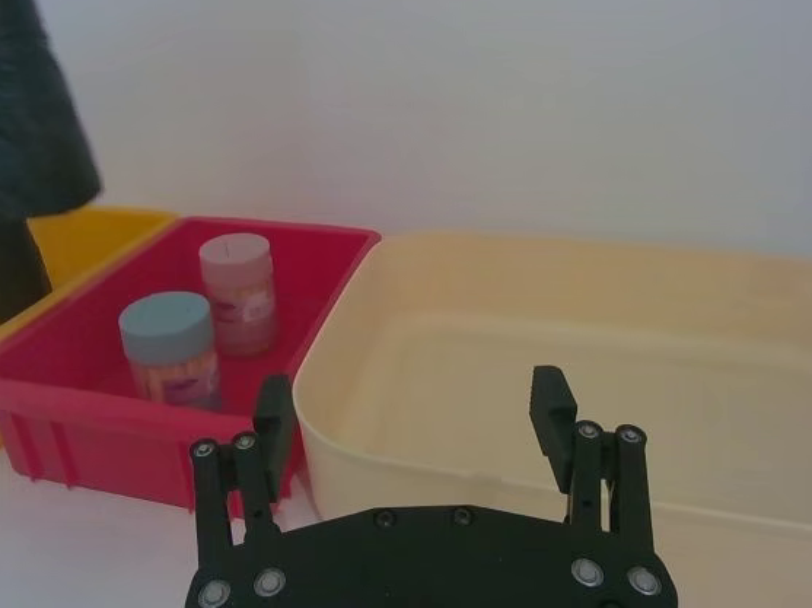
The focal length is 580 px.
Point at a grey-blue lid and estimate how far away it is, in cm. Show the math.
Pixel: (166, 330)
Opposite edges: (121, 336), (210, 321)
Span in the image = √((210 − 121)² + (336 − 321)²) = 90 px
Physical span ≈ 4.8 cm
Distance from the camera = focal length × physical span / span in the image = 580 × 4.8 / 90 = 30.9 cm
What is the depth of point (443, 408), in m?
0.377
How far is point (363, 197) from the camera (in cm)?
54.9
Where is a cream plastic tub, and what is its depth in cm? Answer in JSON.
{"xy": [720, 352], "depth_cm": 42.5}
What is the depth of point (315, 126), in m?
0.531
